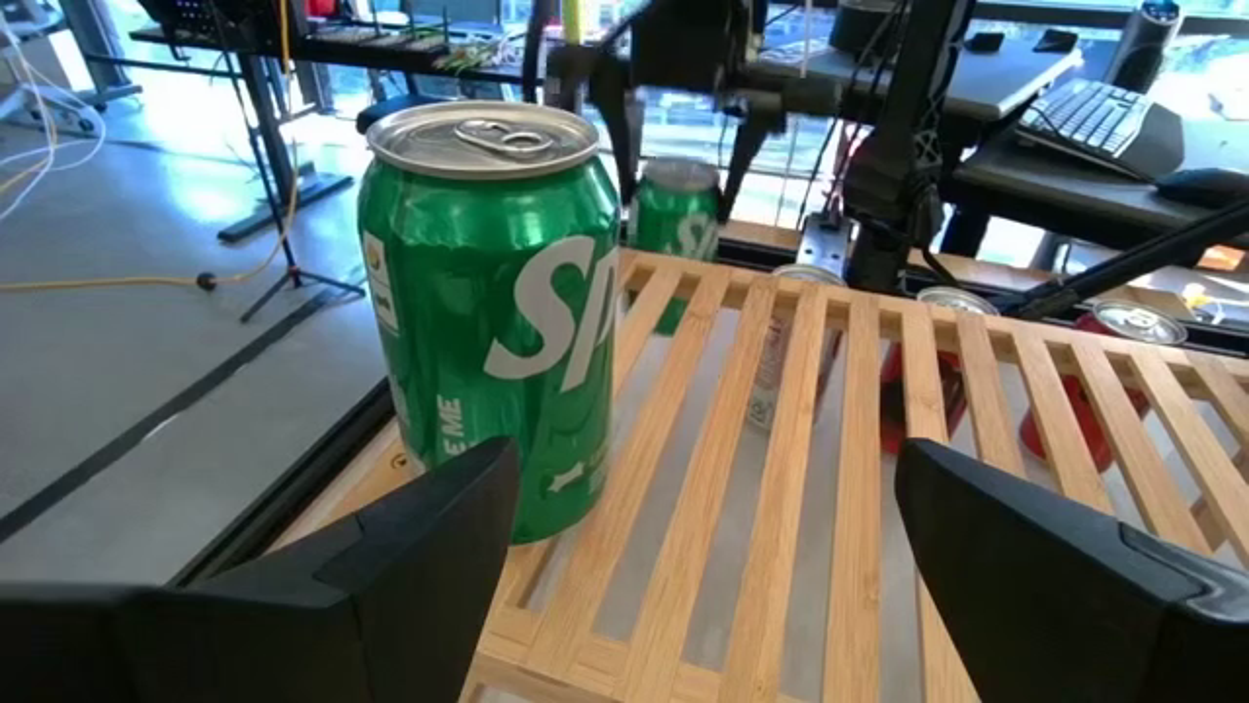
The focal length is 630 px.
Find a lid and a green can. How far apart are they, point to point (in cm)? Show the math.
Lid: at (475, 139), depth ≈ 14.8 cm
Green can: at (488, 194), depth ≈ 14.1 cm
Offset across the image ≈ 1.5 cm
Depth offset = 14.8 - 14.1 = 0.7 cm
Distance = √(offset across the image² + depth offset²) = √(1.5² + 0.7²) = 1.7 cm
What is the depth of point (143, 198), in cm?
285.8
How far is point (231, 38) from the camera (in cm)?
200.2
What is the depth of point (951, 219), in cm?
92.3
